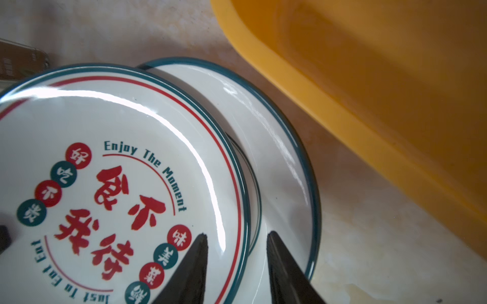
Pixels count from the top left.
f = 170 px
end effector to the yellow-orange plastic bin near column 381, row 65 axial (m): 0.050
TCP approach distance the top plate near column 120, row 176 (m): 0.042
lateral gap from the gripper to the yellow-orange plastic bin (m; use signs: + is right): +0.090
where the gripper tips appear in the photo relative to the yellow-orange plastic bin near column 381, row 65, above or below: below
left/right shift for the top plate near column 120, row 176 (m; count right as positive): -0.085
